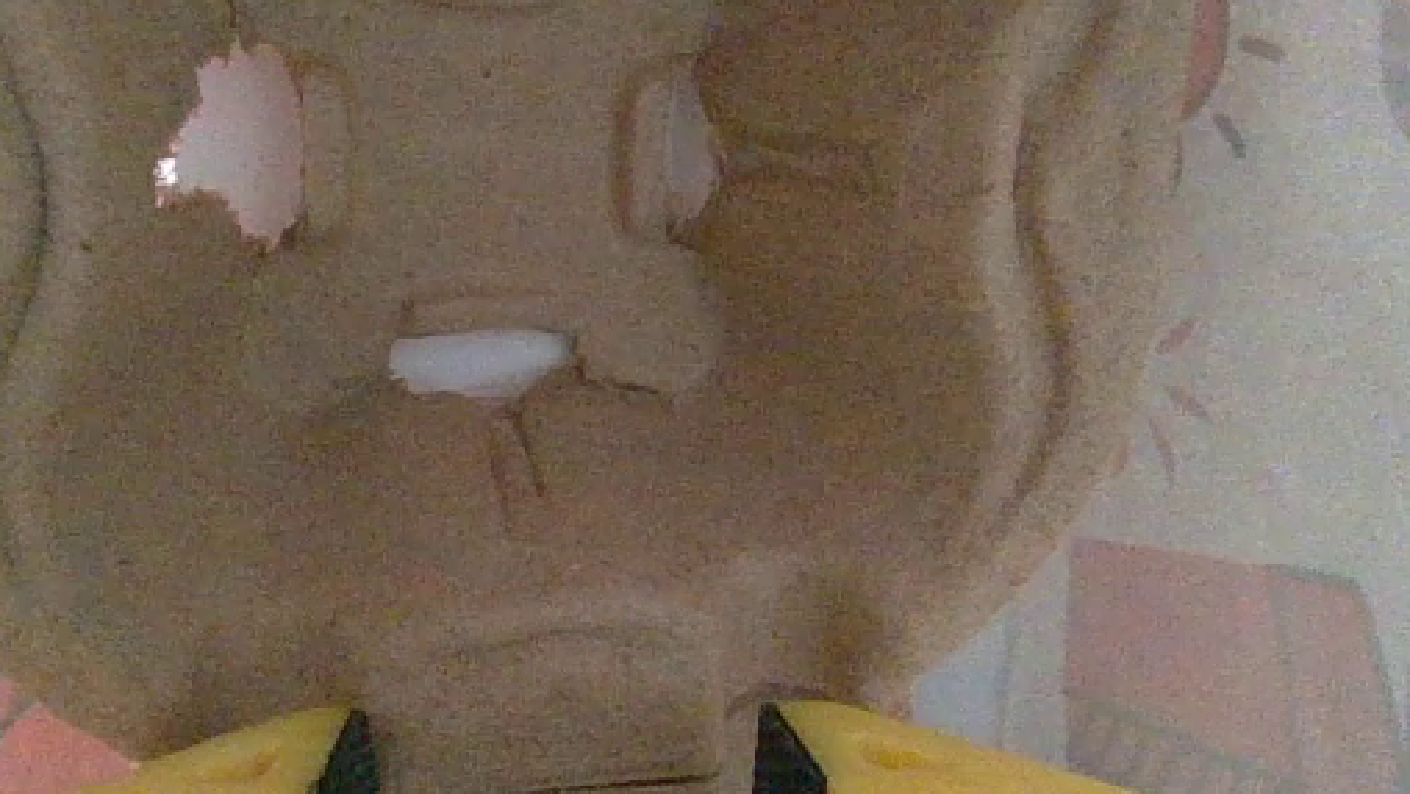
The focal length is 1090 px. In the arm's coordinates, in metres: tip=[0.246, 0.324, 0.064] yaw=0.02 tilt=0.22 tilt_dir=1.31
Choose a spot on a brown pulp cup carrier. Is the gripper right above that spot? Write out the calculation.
Brown pulp cup carrier: at (492, 204)
Where the gripper would land: (568, 753)
Offset right in the image ~ -0.005 m
Offset up in the image ~ 0.044 m
Image right, in the arm's axes = (cos(yaw), sin(yaw)) = (cos(0.02), sin(0.02)) = (1.000, 0.020)
Image up, in the arm's axes = (-sin(yaw), cos(yaw)) = (-0.020, 1.000)
Move = offset right * image right + offset up * image up = -0.005 * (1.000, 0.020) + 0.044 * (-0.020, 1.000) = (-0.006, 0.044) m
Target = tip + move = (0.246, 0.324) + (-0.006, 0.044) = (0.240, 0.368) m
Length of the move = sqrt((-0.006)**2 + 0.044**2) = 0.044 m
Lined up (within 0.02 m)? 0.044 >= 0.02, so no
